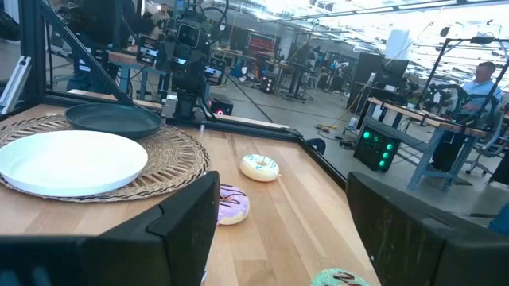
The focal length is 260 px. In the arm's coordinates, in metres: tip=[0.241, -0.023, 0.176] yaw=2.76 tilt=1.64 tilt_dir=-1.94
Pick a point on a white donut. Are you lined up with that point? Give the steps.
White donut: pixel (258, 166)
Spot straight below the gripper: below the image
Gap right in the image ≈ 0.036 m
Gap up in the image ≈ 0.401 m
Image right, in the arm's axes = (cos(yaw), sin(yaw)) = (cos(2.76), sin(2.76)) = (-0.928, 0.372)
Image up, in the arm's axes = (-sin(yaw), cos(yaw)) = (-0.372, -0.928)
Move = gap right × image right + gap up × image up = 0.036 × (-0.928, 0.372) + 0.401 × (-0.372, -0.928) = (-0.183, -0.359) m
New position = tip + move = (0.241, -0.023) + (-0.183, -0.359) = (0.058, -0.382) m
Length of the move = √((-0.183)² + (-0.359)²) = 0.403 m
Lined up (within 0.02 m)? 0.403 ≥ 0.02, so no
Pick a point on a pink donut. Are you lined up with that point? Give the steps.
Pink donut: pixel (234, 201)
Spot straight below the gripper: below the image
Gap right in the image ≈ -0.004 m
Gap up in the image ≈ 0.249 m
Image right, in the arm's axes = (cos(yaw), sin(yaw)) = (cos(2.76), sin(2.76)) = (-0.928, 0.372)
Image up, in the arm's axes = (-sin(yaw), cos(yaw)) = (-0.372, -0.928)
Move = gap right × image right + gap up × image up = -0.004 × (-0.928, 0.372) + 0.249 × (-0.372, -0.928) = (-0.089, -0.233) m
New position = tip + move = (0.241, -0.023) + (-0.089, -0.233) = (0.152, -0.256) m
Length of the move = √((-0.089)² + (-0.233)²) = 0.249 m
Lined up (within 0.02 m)? 0.249 ≥ 0.02, so no
